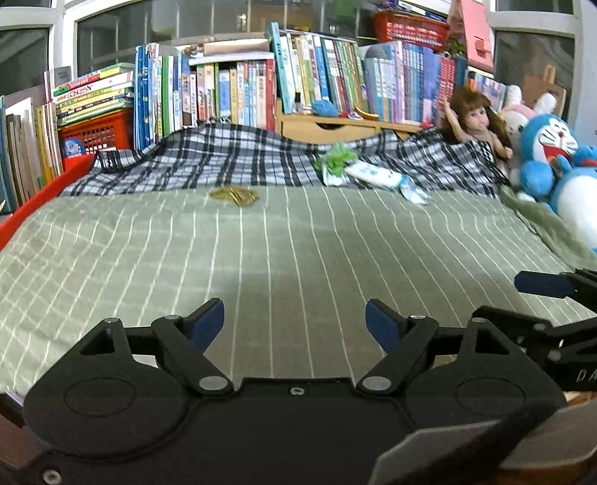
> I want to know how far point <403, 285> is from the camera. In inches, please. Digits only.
11.0
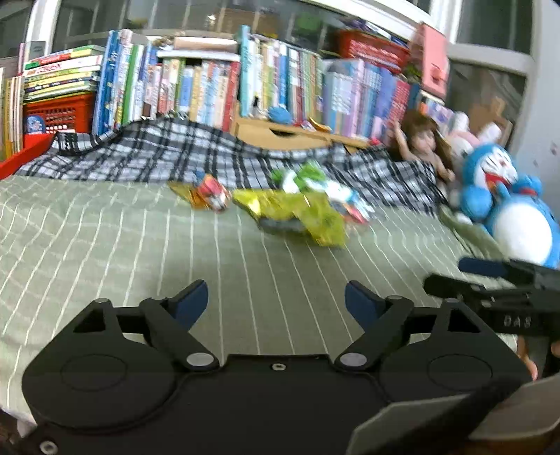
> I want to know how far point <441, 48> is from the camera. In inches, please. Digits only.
23.6
